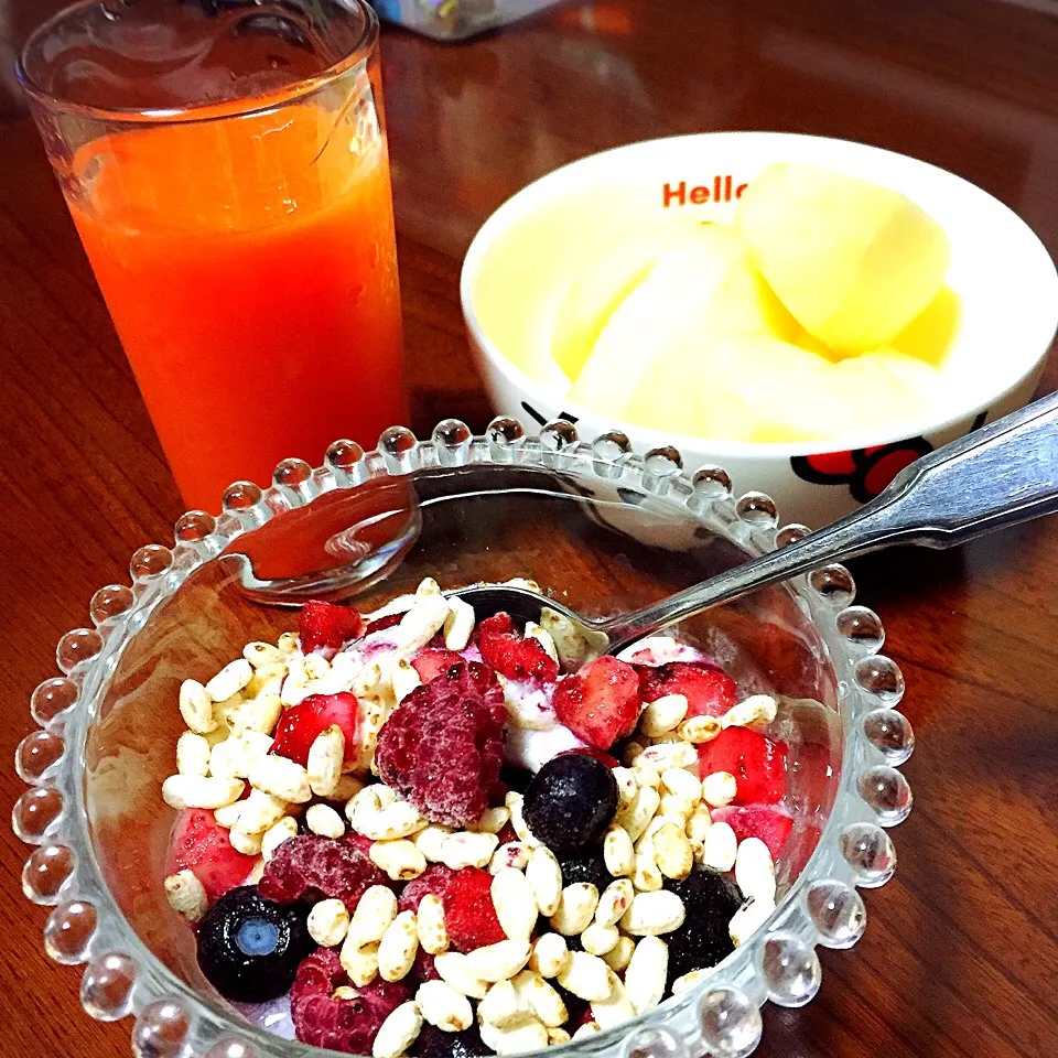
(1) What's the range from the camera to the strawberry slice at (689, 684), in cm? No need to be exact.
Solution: 26 centimetres
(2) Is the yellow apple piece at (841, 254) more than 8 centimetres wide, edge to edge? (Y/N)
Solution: N
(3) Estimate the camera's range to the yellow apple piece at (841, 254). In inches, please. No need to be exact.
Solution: 12 inches
